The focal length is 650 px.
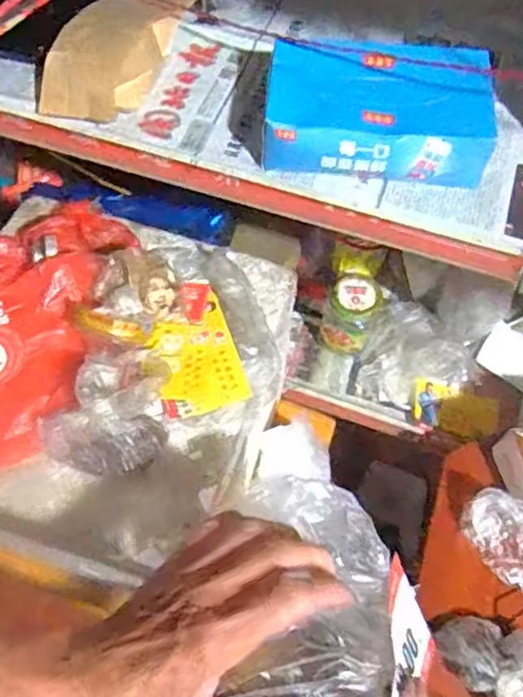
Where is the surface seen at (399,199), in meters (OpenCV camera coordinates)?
(0.121, -0.131, 0.568)

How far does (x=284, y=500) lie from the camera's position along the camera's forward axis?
16.43 inches

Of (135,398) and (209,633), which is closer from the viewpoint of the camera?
(209,633)

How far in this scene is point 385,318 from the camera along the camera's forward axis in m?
0.897

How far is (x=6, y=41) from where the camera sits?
2.094 ft

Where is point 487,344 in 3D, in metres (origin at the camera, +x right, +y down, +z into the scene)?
(0.298, -0.007, 0.877)

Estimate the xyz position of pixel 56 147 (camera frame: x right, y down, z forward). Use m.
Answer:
(-0.195, -0.192, 0.602)

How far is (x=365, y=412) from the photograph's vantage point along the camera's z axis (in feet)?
2.752

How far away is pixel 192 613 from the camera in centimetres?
32.9

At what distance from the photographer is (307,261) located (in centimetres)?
94.0

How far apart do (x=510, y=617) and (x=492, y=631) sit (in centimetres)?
3.0

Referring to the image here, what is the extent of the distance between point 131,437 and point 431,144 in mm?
333

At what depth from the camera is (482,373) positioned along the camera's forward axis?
87.7cm

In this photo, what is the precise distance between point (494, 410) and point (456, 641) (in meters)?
0.313

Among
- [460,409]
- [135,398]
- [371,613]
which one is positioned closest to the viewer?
[371,613]

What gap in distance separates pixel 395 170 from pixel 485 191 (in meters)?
0.090

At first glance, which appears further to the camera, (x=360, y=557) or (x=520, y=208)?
(x=520, y=208)

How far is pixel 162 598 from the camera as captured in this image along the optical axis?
0.345m

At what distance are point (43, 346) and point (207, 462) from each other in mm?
170

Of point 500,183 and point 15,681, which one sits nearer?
point 15,681

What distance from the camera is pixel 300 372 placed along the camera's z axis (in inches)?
34.52

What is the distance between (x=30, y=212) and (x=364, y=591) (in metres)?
0.457

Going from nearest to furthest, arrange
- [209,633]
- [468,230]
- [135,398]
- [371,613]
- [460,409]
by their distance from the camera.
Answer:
[209,633] < [371,613] < [135,398] < [468,230] < [460,409]
